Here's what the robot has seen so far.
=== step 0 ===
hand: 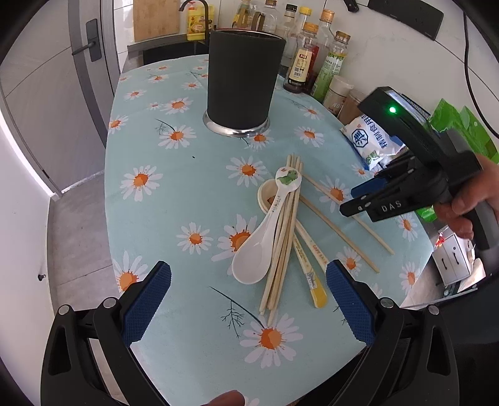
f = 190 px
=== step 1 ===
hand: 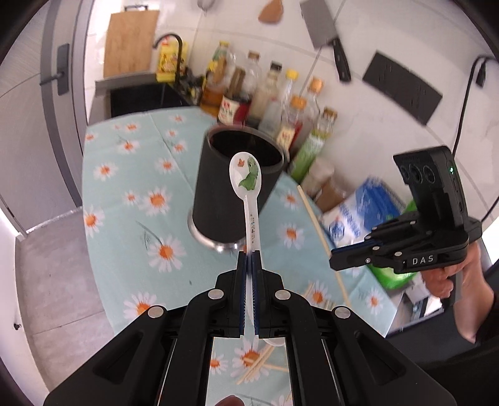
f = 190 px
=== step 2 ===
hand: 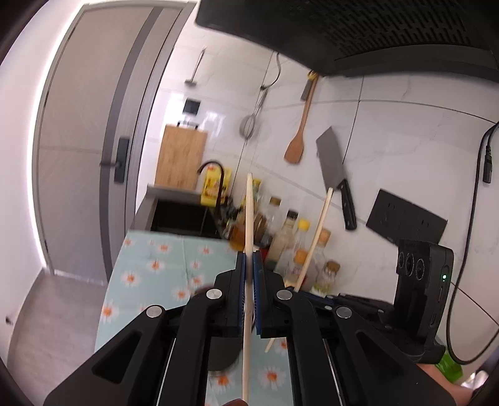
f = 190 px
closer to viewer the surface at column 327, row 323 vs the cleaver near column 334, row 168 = The surface at column 327, row 323
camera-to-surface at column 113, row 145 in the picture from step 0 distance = 0.26 m
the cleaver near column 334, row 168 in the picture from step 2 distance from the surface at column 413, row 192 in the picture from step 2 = 0.23 m
